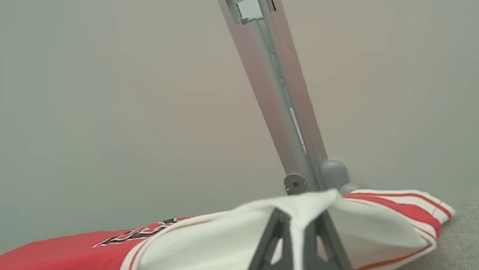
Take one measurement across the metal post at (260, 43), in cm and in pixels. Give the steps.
Actual size: about 7.3 cm
Edges: (238, 52), (290, 32)
Size in the image = sqrt((290 - 238)^2 + (52 - 32)^2) = 56 px
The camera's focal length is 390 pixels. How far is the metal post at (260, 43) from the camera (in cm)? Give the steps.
Distance = focal length * actual size / size in the image = 390 * 7.3 / 56 = 50.8 cm
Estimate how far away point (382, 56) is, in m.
0.477
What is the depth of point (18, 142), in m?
0.680
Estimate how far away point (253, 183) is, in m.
0.617
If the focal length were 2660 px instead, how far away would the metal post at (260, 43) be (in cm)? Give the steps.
Distance = focal length * actual size / size in the image = 2660 * 7.3 / 56 = 346.8 cm
